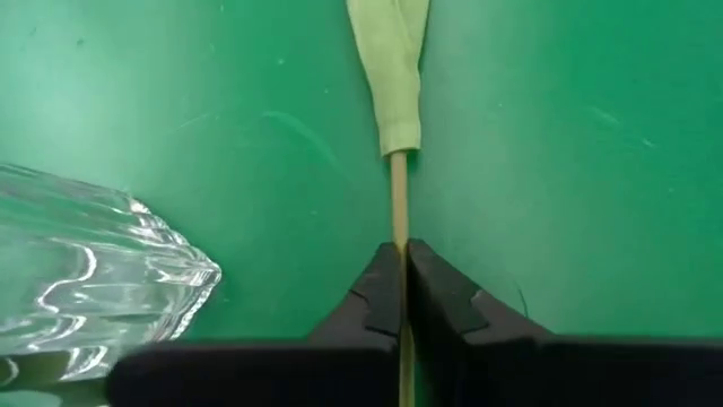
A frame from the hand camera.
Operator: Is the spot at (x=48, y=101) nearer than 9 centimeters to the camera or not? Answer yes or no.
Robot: No.
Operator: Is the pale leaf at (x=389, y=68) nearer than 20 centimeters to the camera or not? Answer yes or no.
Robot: Yes.
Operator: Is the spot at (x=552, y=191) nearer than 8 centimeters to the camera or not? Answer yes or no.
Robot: No.
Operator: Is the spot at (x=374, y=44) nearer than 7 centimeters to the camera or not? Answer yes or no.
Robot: No.
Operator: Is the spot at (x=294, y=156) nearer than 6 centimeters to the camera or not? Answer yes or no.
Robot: No.
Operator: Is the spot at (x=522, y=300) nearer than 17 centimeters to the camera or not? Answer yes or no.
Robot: Yes.
